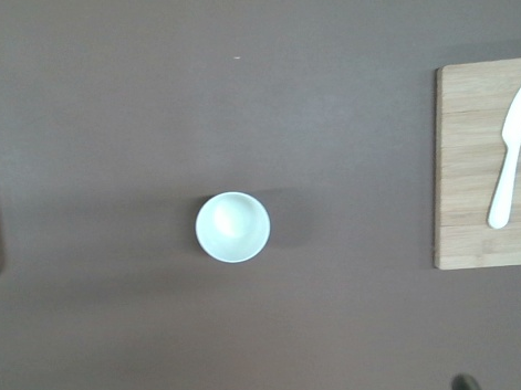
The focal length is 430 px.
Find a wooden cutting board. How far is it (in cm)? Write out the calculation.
Location: (473, 92)
Edge pixels: (511, 60), (511, 264)
Span in the image = 264 - 60 = 204 px
Real span ≈ 23.8 cm
Depth = focal length * real span / span in the image = 430 * 23.8 / 204 = 50.2 cm
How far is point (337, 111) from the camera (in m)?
0.501
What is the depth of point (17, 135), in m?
0.518
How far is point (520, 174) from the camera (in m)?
0.498
